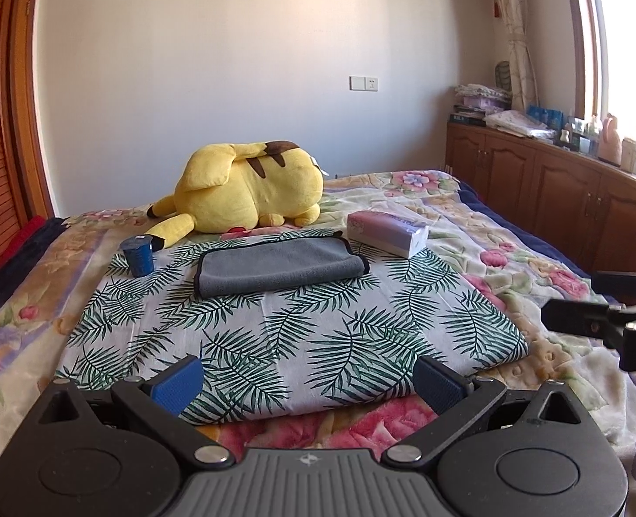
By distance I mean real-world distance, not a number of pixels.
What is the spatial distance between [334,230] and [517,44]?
175.5 cm

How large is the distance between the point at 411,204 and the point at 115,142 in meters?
1.600

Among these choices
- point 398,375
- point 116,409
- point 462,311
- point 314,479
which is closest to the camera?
point 314,479

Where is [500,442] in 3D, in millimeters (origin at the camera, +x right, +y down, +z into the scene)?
(42, 40, 56)

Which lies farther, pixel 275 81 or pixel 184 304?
pixel 275 81

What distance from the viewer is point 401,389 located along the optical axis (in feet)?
1.134

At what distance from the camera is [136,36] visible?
4.146 feet

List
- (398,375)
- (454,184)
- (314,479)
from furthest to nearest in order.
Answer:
(454,184), (398,375), (314,479)

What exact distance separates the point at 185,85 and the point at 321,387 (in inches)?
68.36

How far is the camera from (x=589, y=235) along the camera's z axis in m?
0.992

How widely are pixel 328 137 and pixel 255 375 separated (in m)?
1.678

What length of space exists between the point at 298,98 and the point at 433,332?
63.52 inches

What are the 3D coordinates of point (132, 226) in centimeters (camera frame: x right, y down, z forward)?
(-55.1, -10.6, 85.7)

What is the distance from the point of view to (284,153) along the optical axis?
821 mm

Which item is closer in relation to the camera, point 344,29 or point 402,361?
point 402,361

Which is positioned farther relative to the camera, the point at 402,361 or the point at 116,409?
the point at 402,361

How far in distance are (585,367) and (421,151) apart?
1.828 metres

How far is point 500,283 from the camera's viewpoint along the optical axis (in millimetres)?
583

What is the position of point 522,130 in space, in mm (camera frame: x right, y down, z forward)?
(1024, -662, 1311)

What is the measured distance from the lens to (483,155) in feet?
5.327

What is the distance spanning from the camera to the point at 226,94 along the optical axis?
61.65 inches

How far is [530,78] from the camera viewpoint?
1.392 meters

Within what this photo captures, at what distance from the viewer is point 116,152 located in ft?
5.028
